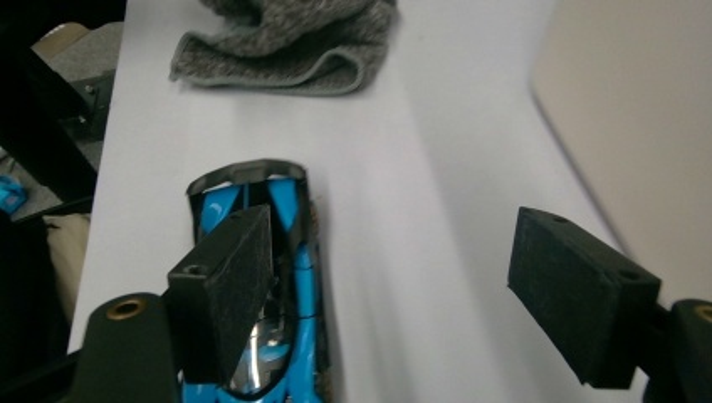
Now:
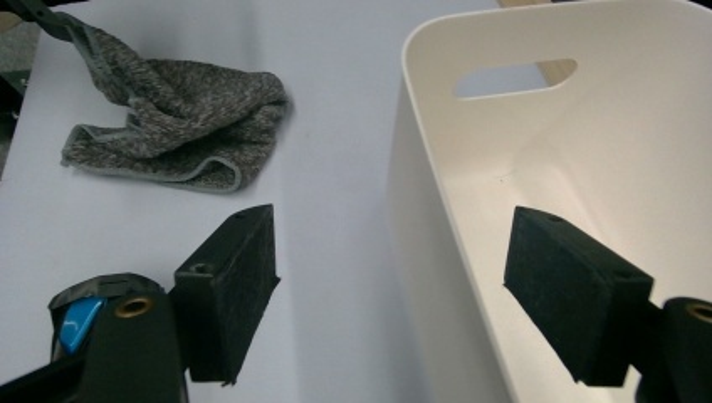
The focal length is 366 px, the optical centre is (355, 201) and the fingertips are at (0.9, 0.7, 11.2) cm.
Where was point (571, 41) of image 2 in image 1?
out of view
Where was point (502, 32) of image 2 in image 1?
out of view
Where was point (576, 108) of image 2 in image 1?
out of view
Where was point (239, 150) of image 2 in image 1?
[356, 46]
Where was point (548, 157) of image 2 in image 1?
out of view
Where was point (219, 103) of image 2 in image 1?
out of view
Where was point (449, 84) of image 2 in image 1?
out of view
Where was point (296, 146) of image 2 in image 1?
[410, 50]
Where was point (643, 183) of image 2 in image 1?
out of view
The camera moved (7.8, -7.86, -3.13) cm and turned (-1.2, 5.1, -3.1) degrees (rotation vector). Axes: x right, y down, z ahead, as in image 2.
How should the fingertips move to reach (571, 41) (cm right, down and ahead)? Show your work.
Same point in image 1: out of view, so can't triangulate
Depth: about 21.9 cm
Right of the camera: about 13.1 cm
Down from the camera: about -9.7 cm
Offset = (right, down, depth) - fingertips = (13.1, -9.7, 21.9) - (0.9, 0.7, 11.2) = (12.2, -10.4, 10.7) cm
Between the fingers? no
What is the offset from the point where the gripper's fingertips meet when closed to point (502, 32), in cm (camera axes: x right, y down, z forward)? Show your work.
Same point in image 1: out of view, so can't triangulate
Depth: about 20.4 cm
Right of the camera = (x - centre x) * depth / focal length = (502 - 355) * 20.4 / 366 = 8.2 cm
Down from the camera = (y - centre y) * depth / focal length = (32 - 201) * 20.4 / 366 = -9.4 cm
Offset = (right, down, depth) - fingertips = (8.2, -9.4, 20.4) - (0.9, 0.7, 11.2) = (7.3, -10.1, 9.2) cm
Between the fingers? no
